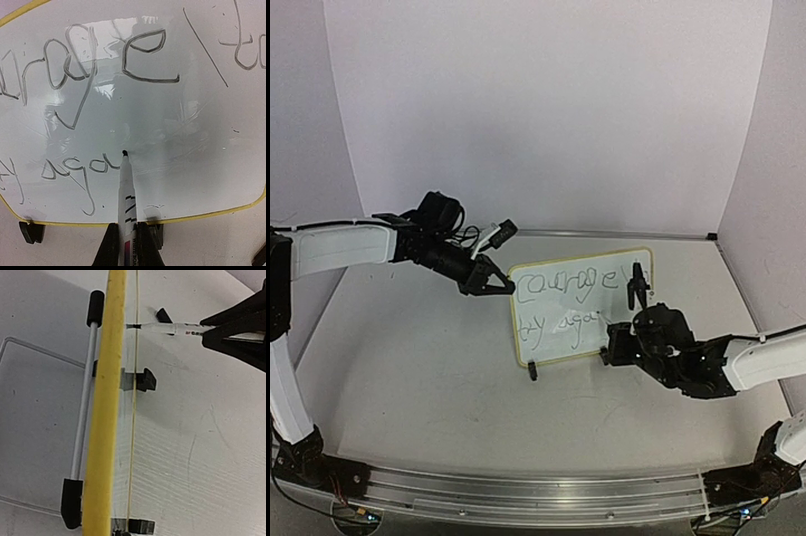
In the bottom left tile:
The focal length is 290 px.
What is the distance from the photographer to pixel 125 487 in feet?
0.897

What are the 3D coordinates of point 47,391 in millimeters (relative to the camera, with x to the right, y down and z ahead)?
(-86, -11, 285)

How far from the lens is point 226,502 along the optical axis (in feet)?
1.085

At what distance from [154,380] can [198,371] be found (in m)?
0.100

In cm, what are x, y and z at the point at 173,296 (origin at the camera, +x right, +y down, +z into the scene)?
(6.6, -17.0, 44.8)

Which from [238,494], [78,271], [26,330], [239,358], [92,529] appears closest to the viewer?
[92,529]

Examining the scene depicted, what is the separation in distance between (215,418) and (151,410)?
0.098m

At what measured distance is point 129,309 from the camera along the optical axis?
0.381 meters

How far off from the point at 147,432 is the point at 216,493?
0.369 feet

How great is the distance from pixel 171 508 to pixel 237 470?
0.115m

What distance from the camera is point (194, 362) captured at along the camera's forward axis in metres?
0.403

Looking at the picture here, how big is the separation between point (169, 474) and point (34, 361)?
18.8cm

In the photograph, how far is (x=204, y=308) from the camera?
476 millimetres

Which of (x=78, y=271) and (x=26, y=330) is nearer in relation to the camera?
(x=26, y=330)

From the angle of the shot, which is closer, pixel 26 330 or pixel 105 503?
pixel 105 503

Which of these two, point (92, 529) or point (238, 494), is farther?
point (238, 494)

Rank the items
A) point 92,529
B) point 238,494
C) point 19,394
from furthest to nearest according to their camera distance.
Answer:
point 238,494 → point 19,394 → point 92,529

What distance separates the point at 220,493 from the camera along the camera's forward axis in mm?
332

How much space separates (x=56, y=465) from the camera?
10.22 inches

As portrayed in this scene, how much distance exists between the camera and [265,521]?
0.346 metres

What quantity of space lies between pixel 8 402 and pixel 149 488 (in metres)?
0.164

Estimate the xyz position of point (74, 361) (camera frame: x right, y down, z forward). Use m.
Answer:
(-0.063, -0.045, 0.313)

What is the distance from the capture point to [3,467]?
0.237 m
